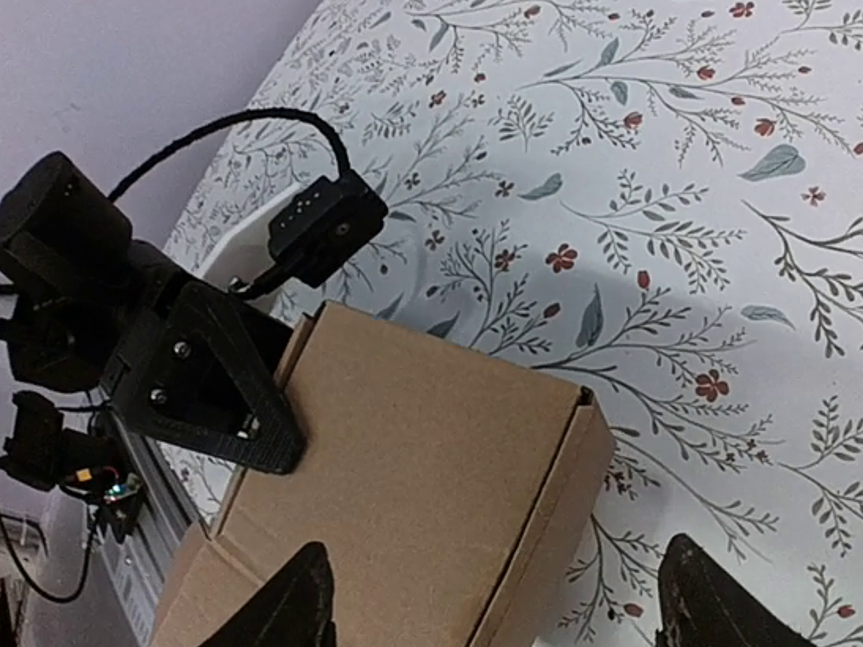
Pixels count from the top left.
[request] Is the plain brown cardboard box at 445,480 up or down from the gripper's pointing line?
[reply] down
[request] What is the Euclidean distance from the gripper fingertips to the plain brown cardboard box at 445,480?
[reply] 5.7 centimetres
